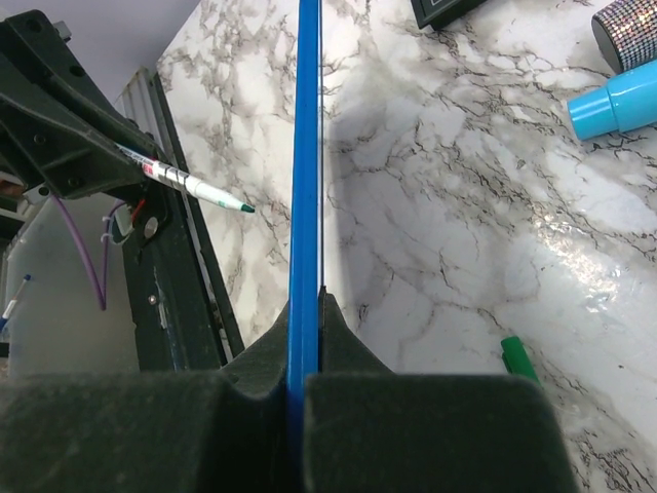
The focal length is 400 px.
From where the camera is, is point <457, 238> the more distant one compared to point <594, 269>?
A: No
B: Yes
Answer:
B: Yes
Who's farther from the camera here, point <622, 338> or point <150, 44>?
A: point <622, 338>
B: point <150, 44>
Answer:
B: point <150, 44>
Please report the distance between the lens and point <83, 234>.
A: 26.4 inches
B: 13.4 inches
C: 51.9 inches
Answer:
A: 26.4 inches
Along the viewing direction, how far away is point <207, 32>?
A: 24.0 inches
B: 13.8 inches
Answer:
A: 24.0 inches
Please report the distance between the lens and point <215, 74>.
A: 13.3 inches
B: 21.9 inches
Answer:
B: 21.9 inches
